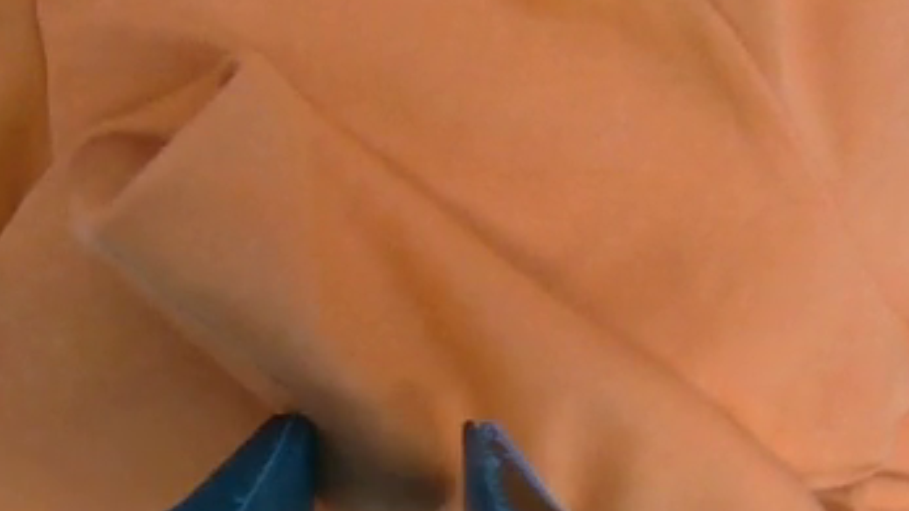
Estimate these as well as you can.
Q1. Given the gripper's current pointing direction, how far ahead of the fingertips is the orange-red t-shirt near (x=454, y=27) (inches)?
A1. That'd be 2.3 in.

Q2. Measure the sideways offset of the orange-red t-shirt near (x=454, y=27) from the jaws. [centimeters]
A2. Looks like 1.1 cm right.

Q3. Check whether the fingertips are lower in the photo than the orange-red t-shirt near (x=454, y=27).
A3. Yes.

